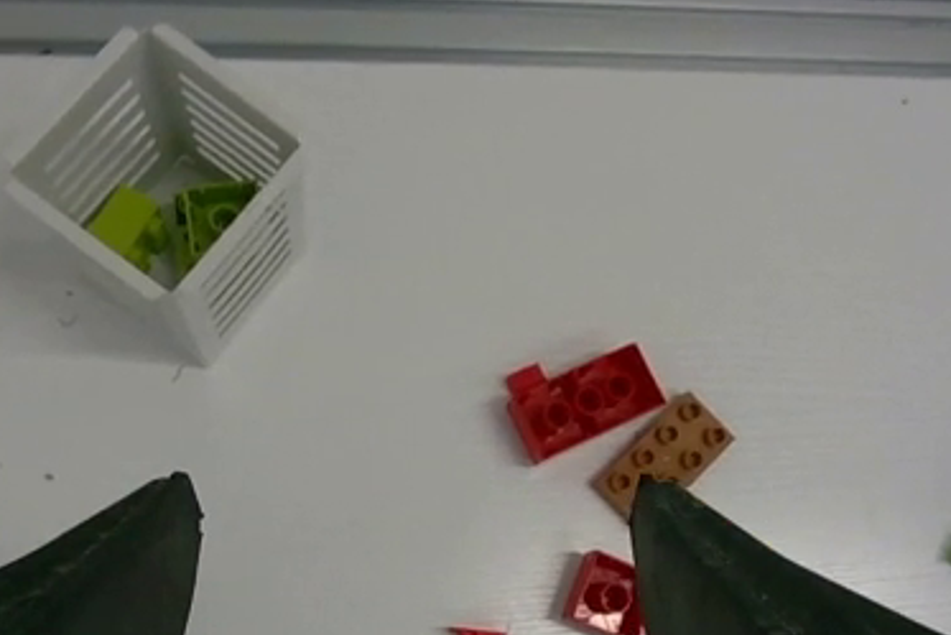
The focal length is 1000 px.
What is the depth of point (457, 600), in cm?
43.8
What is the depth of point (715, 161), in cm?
50.8
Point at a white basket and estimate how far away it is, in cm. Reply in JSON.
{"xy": [154, 110], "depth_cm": 41.6}
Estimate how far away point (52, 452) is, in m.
0.431
